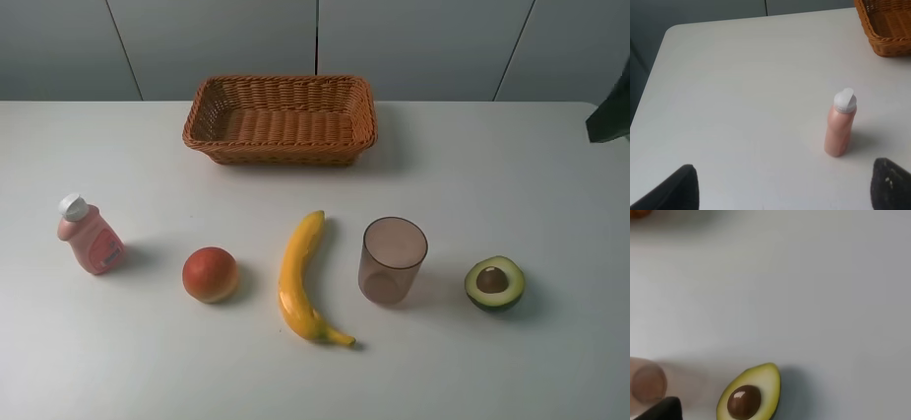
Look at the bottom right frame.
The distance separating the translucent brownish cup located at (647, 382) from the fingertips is 23.4 cm.
